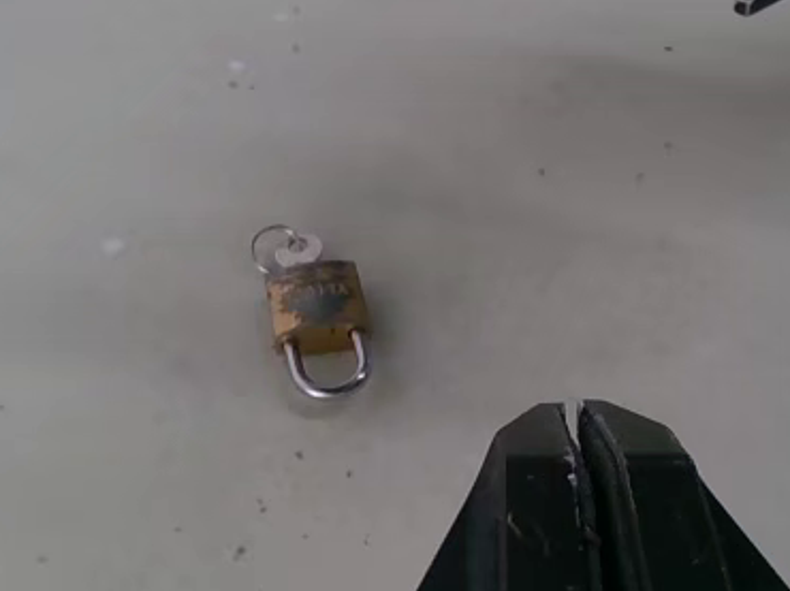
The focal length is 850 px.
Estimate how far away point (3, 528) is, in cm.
17.1
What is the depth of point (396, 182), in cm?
25.0
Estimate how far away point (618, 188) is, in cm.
25.6
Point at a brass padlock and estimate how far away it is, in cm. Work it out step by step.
Position in the image: (314, 297)
Endpoints: (272, 319), (362, 297)
Apparent size = √((362 − 272)² + (319 − 297)²) = 93 px
True size ≈ 2.2 cm
Distance = focal length × true size ÷ apparent size = 850 × 2.2 ÷ 93 = 20.1 cm
